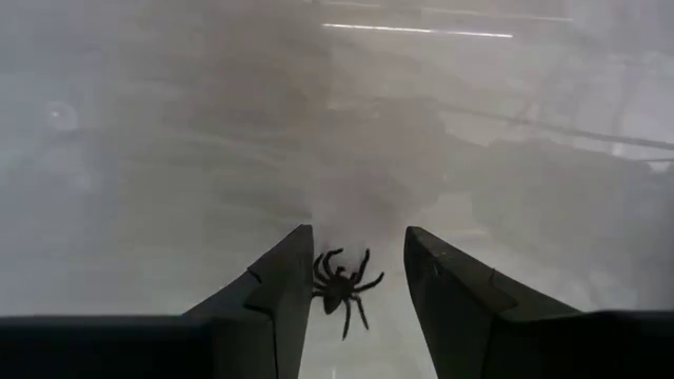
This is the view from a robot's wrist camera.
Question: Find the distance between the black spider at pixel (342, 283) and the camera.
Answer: 11.7 centimeters

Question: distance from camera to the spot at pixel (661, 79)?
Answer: 11.6 centimeters

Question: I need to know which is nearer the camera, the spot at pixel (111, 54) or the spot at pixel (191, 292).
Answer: The spot at pixel (111, 54)

